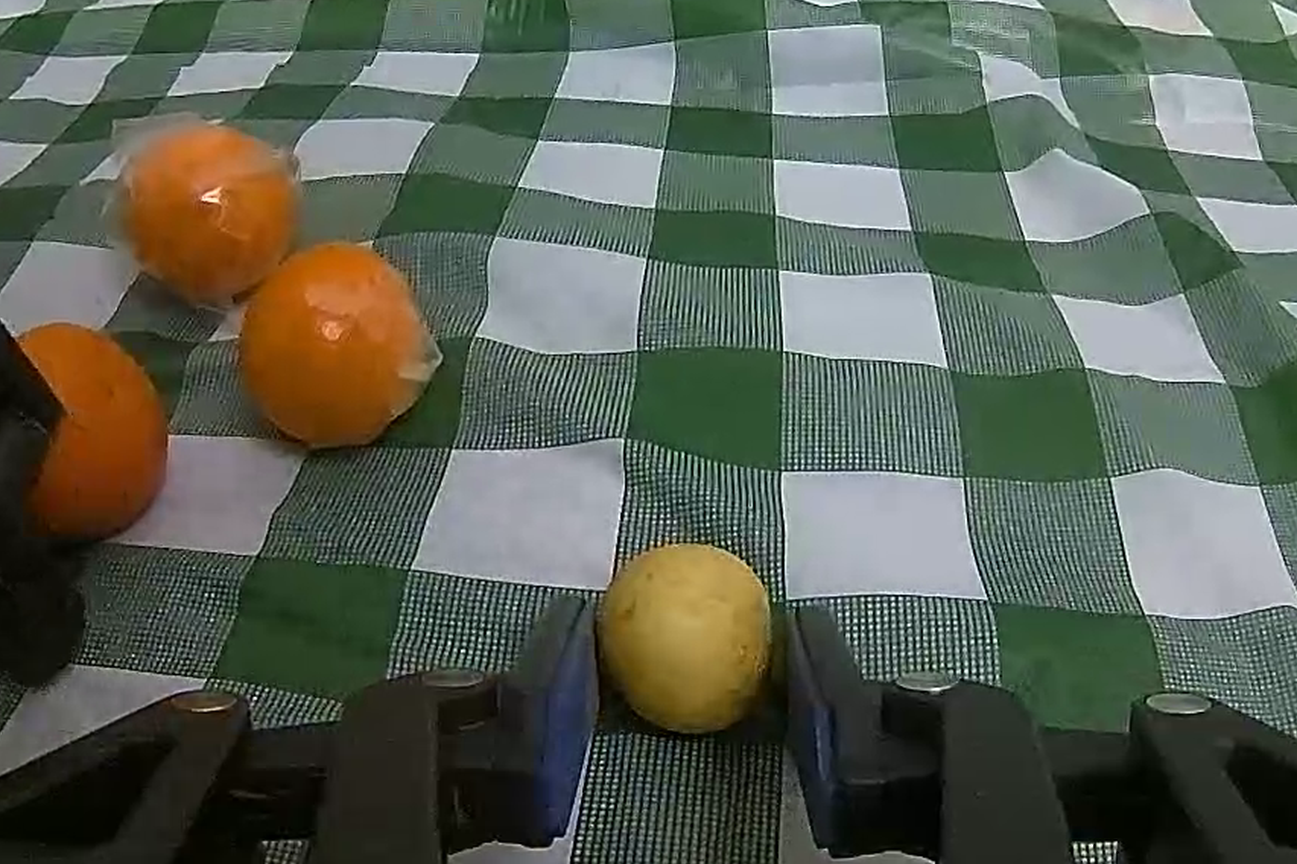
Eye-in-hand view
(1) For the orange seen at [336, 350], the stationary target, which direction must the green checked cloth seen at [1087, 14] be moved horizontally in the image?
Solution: Left.
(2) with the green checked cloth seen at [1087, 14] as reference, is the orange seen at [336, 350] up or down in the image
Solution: Down.
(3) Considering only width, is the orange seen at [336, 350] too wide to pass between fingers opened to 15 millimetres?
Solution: Yep.
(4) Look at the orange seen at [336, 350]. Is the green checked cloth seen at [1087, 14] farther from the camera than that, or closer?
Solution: Farther.
